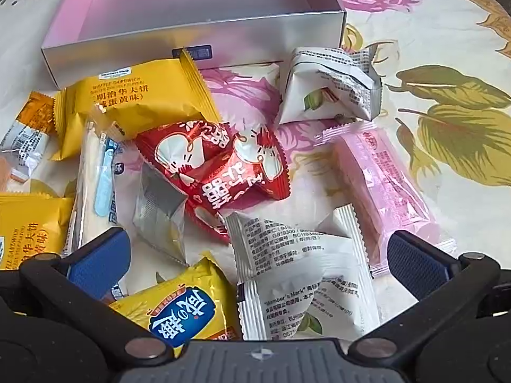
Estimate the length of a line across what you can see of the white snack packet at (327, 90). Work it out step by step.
Actual size ≈ 5.0 cm
Endpoints: (325, 48), (329, 118)
Size in pixels = √((329 − 325)² + (118 − 48)²) = 70 px
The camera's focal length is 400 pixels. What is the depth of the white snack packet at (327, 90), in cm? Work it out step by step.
Depth = focal length × actual size / size in pixels = 400 × 5.0 / 70 = 28.6 cm
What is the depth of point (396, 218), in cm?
20.7
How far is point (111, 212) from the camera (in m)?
0.209
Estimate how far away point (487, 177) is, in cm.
25.1
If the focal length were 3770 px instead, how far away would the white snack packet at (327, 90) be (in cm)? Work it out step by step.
Depth = focal length × actual size / size in pixels = 3770 × 5.0 / 70 = 269.3 cm
